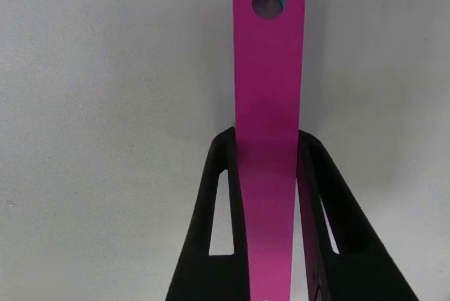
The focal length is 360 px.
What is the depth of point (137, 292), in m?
0.152
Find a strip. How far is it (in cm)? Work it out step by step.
Pixel: (269, 71)
Endpoints: (235, 138), (297, 141)
Apparent size = sqrt((297 - 235)^2 + (141 - 138)^2) = 62 px
Actual size: about 1.9 cm
Distance = focal length * actual size / apparent size = 360 * 1.9 / 62 = 11.0 cm
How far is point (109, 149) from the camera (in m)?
0.125
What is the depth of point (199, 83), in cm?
11.7
